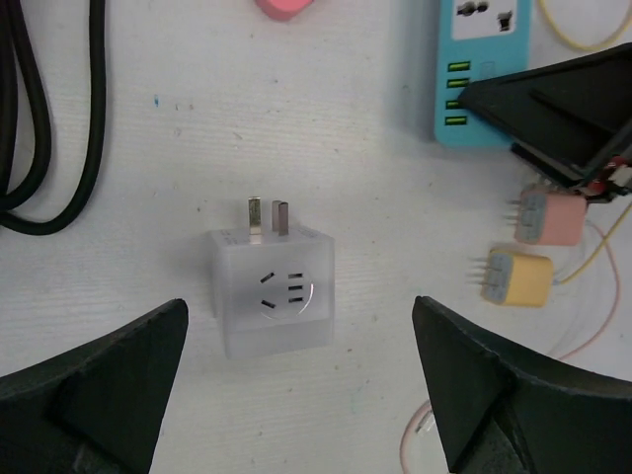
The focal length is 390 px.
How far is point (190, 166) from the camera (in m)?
0.223
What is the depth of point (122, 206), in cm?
21.4
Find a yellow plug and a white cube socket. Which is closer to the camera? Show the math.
Yellow plug: at (518, 278), depth ≈ 28.9 cm
White cube socket: at (273, 274), depth ≈ 18.9 cm
Depths: 18.9 < 28.9
Closer to the camera: white cube socket
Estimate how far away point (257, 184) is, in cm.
23.8
